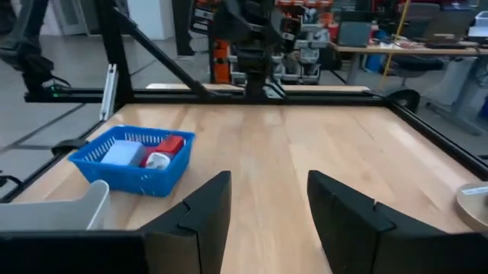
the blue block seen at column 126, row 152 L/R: left
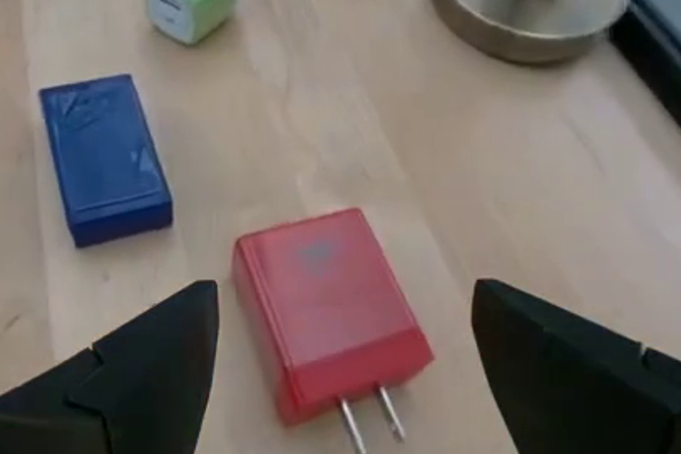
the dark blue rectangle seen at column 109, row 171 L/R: left
